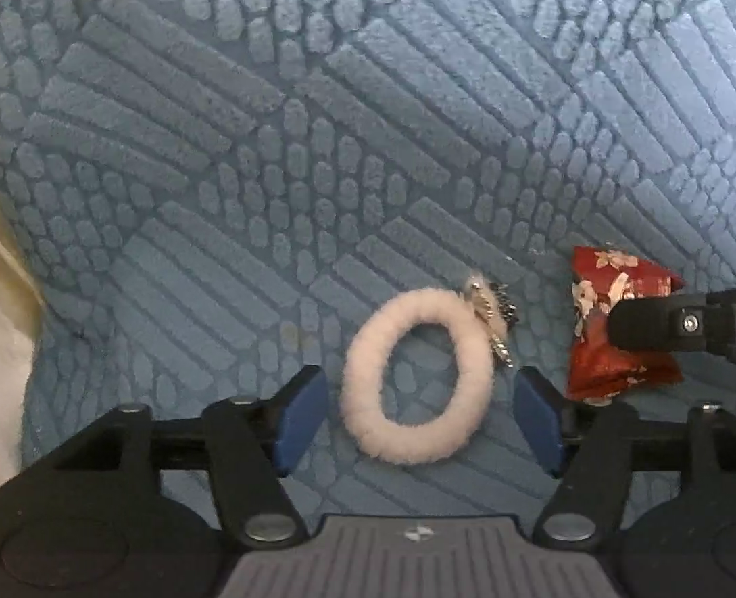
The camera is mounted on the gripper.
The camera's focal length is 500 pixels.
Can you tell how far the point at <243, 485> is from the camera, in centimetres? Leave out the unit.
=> 7.4
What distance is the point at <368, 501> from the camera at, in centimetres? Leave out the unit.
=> 17.8
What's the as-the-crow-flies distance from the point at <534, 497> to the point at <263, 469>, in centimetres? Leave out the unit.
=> 14.5
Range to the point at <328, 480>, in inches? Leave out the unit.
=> 7.0
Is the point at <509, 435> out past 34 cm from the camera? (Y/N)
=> N.
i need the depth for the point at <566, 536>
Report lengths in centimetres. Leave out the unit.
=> 5.7
